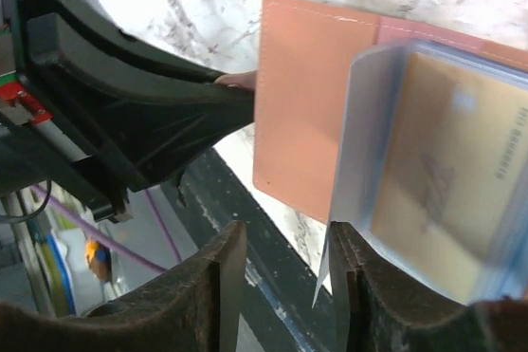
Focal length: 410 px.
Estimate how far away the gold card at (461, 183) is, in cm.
15.6
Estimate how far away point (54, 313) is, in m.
1.933
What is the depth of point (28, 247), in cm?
209.0
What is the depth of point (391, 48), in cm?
15.0
